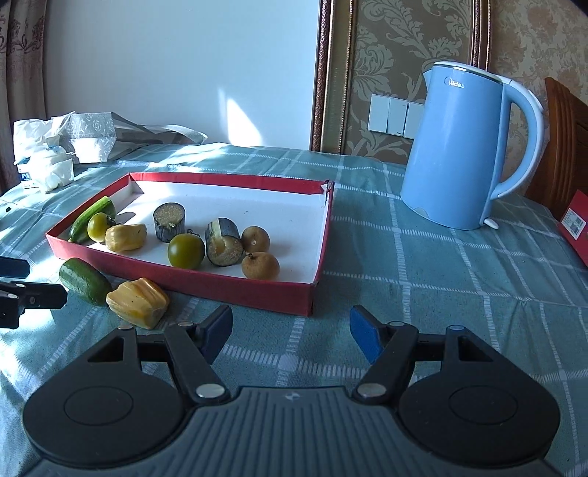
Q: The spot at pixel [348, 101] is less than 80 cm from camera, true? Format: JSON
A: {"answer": true}
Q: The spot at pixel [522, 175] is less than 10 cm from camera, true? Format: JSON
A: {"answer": false}
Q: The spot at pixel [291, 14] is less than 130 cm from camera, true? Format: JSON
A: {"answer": true}
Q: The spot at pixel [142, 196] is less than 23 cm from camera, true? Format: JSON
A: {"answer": false}
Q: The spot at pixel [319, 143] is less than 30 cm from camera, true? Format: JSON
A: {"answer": false}
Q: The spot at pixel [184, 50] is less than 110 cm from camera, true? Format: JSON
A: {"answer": true}
